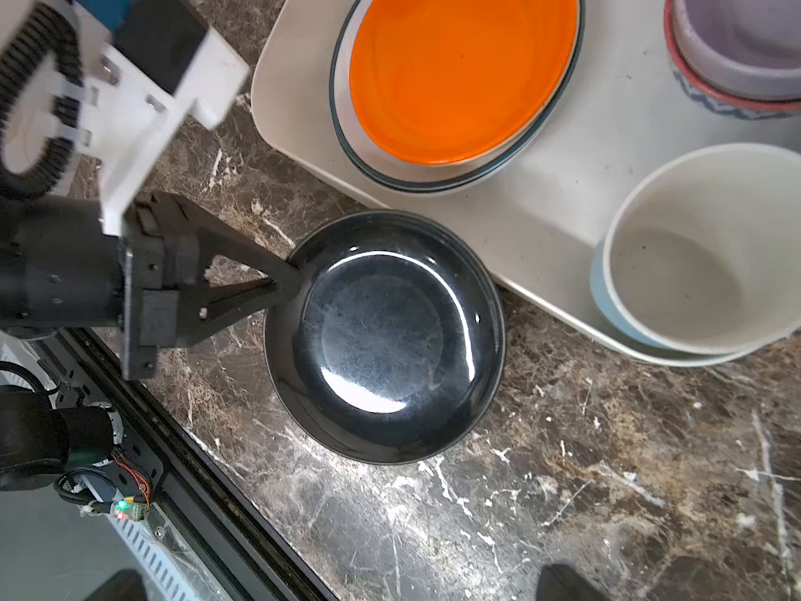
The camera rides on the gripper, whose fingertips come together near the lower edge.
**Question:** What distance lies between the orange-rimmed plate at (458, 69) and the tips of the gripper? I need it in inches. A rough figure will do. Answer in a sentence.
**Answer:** Distance is 13 inches.

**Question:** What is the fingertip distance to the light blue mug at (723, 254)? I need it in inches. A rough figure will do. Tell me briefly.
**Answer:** Something like 11 inches.

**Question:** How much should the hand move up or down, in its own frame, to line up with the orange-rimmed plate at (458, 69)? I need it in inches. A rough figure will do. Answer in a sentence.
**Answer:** Move 5 inches up.

